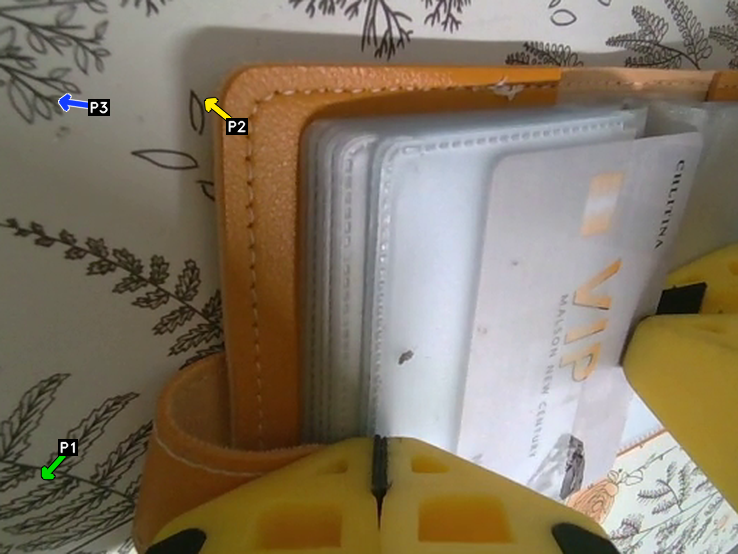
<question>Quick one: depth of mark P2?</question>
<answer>68 millimeters.</answer>
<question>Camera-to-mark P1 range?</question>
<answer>76 millimeters.</answer>
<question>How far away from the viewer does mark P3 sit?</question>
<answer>60 millimeters.</answer>
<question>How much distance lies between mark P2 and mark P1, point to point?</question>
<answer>56 millimeters.</answer>
